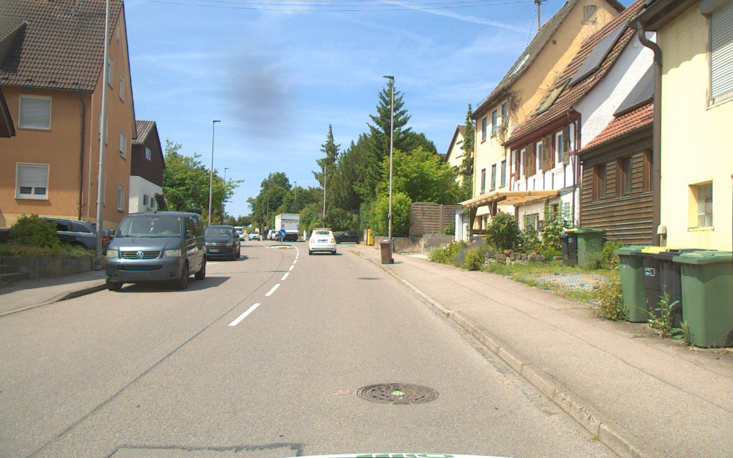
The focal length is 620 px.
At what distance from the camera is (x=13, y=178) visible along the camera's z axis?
26071 millimetres

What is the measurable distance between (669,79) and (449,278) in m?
9.00

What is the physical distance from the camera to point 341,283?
17.5 meters

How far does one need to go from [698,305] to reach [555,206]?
15.1 meters

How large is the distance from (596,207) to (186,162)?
42.0m

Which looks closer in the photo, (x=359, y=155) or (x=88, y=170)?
(x=88, y=170)

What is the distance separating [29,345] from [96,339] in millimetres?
815

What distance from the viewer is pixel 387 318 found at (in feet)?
34.8

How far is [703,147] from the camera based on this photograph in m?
8.52

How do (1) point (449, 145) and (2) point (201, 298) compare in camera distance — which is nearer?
(2) point (201, 298)

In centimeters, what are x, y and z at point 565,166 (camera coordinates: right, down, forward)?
(655, -189, 2094)

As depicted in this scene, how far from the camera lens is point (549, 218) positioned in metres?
19.9

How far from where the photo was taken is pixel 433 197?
1676 inches

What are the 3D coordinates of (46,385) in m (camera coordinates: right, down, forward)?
(-3.21, 1.50, 6.08)

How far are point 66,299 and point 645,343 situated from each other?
37.7 feet

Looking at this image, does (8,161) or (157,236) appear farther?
(8,161)

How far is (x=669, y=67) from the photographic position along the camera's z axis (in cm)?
944

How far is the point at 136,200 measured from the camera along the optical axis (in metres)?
42.1

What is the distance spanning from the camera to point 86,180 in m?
26.7

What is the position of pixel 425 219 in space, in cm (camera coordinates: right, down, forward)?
(322, -32, 3708)

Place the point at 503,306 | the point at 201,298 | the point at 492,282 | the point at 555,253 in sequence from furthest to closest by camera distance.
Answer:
the point at 555,253 > the point at 492,282 > the point at 201,298 > the point at 503,306

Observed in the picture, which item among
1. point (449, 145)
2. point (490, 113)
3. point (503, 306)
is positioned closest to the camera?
point (503, 306)

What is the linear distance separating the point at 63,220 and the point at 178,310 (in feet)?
40.2
